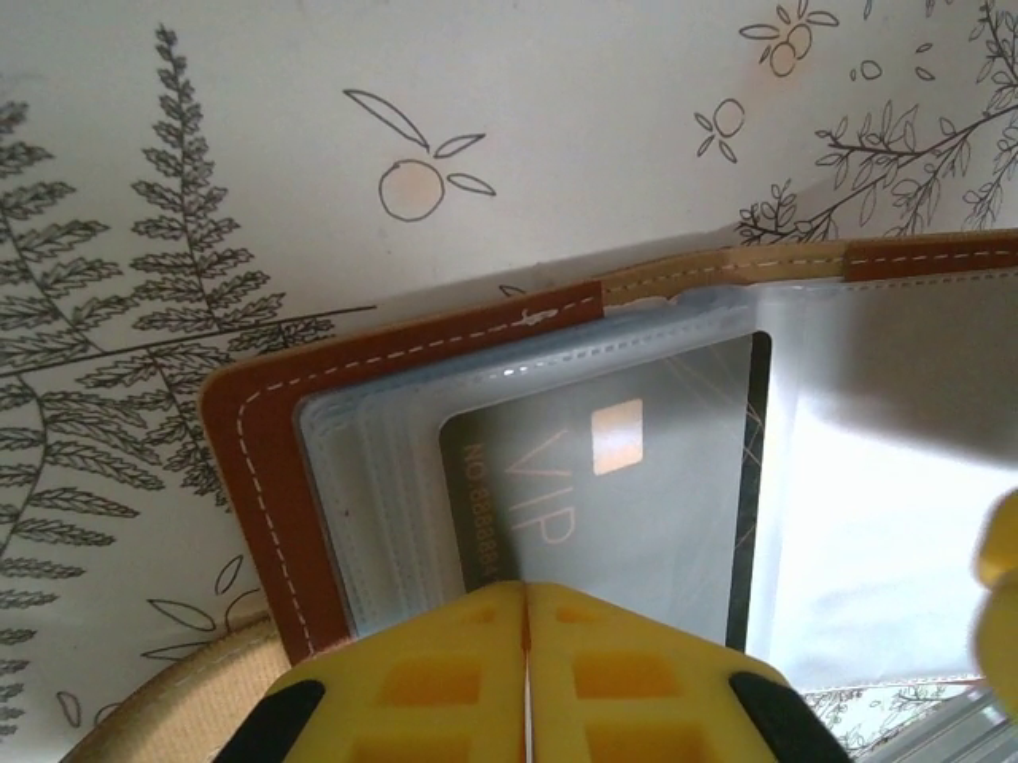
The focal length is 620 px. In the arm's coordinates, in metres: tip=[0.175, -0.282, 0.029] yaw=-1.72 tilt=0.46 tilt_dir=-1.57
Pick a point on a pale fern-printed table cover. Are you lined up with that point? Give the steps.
Pale fern-printed table cover: pixel (234, 175)
Where the gripper would land: (483, 548)
Gap right in the picture ≈ -0.030 m
Gap up in the picture ≈ 0.062 m
Picture right, in the arm's axes = (cos(yaw), sin(yaw)) = (cos(-1.72), sin(-1.72)) = (-0.149, -0.989)
Picture up, in the arm's axes = (-sin(yaw), cos(yaw)) = (0.989, -0.149)
Move = gap right * picture right + gap up * picture up = -0.030 * (-0.149, -0.989) + 0.062 * (0.989, -0.149) = (0.066, 0.020) m
Target = tip + move = (0.175, -0.282) + (0.066, 0.020) = (0.241, -0.262) m
Distance to move = sqrt(0.066^2 + 0.020^2) = 0.069 m
Lined up (within 0.02 m)? 0.069 >= 0.02, so no
